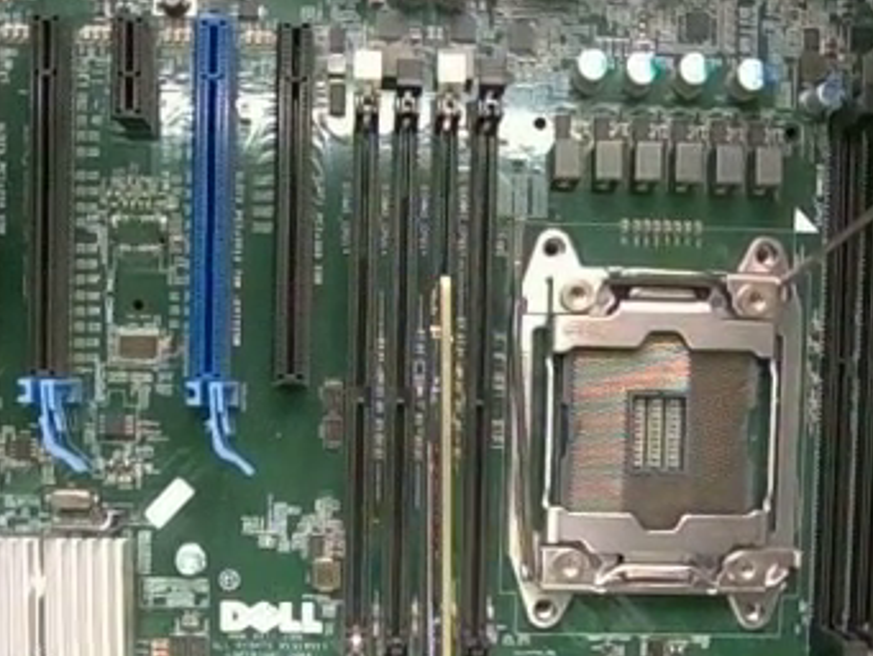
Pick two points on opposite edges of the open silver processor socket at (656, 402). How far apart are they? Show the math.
True span ≈ 8.4 cm
Endpoints: (656, 270), (656, 593)
Span in the image = 593 − 270 = 323 px
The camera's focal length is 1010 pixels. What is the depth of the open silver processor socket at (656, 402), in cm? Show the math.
Distance = focal length × true span / span in the image = 1010 × 8.4 / 323 = 26.3 cm
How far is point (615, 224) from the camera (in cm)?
26.4
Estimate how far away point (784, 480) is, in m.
0.267
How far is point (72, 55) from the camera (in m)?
0.257
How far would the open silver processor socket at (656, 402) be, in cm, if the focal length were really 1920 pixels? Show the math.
Distance = focal length × true span / span in the image = 1920 × 8.4 / 323 = 49.9 cm
